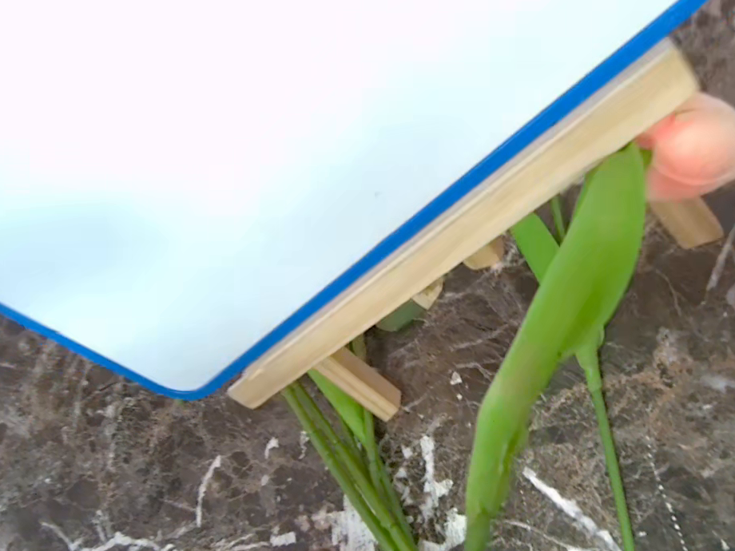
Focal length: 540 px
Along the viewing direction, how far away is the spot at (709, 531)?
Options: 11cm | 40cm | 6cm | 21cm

21cm

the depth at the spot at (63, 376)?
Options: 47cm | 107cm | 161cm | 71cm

47cm

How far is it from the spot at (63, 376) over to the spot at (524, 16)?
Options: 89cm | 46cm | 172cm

46cm

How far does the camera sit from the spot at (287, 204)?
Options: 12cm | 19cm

19cm

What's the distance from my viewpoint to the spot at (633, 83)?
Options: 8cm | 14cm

14cm

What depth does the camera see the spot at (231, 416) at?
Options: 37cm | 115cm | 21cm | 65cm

37cm

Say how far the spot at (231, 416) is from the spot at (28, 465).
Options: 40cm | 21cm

21cm

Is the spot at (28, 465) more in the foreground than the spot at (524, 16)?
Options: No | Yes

No

